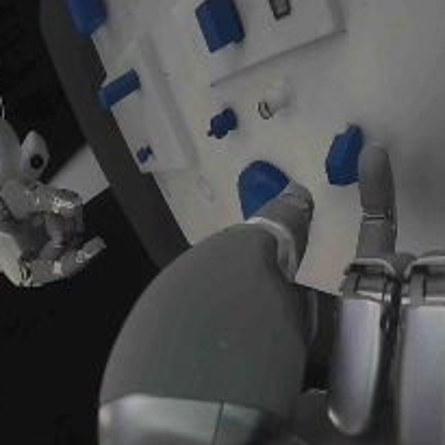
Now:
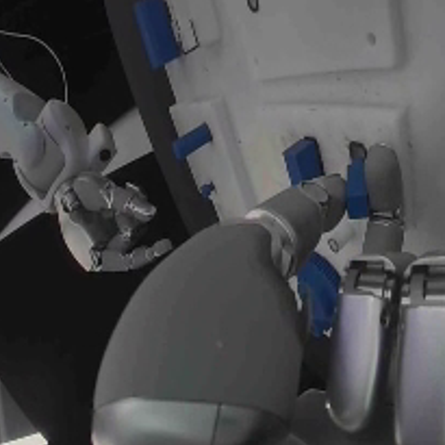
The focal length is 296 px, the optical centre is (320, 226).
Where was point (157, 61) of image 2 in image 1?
[82, 25]
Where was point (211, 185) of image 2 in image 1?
[148, 149]
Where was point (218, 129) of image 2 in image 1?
[144, 68]
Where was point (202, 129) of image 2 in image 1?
[129, 76]
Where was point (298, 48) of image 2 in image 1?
out of view
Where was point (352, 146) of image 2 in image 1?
out of view
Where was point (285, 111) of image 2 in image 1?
out of view
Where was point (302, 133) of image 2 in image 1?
out of view
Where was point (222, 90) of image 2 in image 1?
[145, 24]
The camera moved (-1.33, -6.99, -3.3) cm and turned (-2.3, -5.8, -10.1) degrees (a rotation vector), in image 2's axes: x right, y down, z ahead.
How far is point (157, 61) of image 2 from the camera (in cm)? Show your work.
In image 1: (82, 25)
Lens distortion: too large to triangulate
Estimated depth ≈ 25.6 cm
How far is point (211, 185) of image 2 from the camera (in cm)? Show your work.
In image 1: (148, 149)
Lens distortion: too large to triangulate
Estimated depth ≈ 32.8 cm
